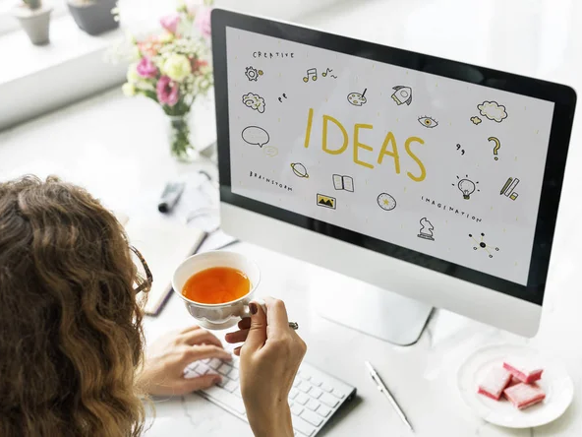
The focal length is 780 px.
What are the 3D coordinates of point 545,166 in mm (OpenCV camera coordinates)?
(321, -65, 986)

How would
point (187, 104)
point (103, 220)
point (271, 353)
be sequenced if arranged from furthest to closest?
point (187, 104) → point (271, 353) → point (103, 220)

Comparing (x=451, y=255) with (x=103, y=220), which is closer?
(x=103, y=220)

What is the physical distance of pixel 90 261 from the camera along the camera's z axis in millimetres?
834

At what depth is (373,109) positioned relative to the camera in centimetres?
108

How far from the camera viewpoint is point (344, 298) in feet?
4.46

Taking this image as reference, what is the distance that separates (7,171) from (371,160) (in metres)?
0.92

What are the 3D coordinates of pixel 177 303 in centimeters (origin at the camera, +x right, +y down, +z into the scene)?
(-20, 15, 138)

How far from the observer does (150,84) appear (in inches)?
64.0

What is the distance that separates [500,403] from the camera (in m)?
1.16

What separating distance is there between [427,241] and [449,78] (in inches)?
10.0

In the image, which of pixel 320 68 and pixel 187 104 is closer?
pixel 320 68

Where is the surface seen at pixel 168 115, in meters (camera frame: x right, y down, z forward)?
(-0.26, -0.22, 1.68)

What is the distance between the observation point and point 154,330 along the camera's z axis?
4.36 feet

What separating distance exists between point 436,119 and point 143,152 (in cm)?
90

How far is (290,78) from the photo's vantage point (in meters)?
1.13

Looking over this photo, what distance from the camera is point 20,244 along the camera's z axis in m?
0.78

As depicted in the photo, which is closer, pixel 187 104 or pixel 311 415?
pixel 311 415

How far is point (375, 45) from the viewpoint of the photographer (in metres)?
1.04

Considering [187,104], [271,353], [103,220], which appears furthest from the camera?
[187,104]

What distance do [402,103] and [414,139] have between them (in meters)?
0.05

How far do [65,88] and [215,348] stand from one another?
981 millimetres

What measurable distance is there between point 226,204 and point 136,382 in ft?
1.18
